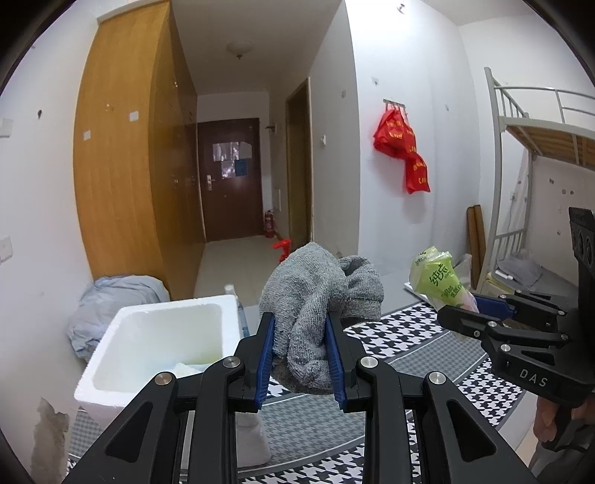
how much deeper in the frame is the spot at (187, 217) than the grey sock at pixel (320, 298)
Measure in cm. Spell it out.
two hundred six centimetres
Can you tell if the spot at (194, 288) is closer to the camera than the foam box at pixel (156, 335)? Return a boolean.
false
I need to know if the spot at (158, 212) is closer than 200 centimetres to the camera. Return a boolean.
true
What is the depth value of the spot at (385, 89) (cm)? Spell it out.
one hundred fifteen centimetres
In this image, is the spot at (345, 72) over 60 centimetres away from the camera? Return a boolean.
true
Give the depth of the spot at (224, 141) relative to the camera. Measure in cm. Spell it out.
three hundred nineteen centimetres
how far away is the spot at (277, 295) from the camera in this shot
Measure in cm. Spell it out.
twelve centimetres
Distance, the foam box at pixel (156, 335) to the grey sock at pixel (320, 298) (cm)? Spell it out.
twenty-seven centimetres
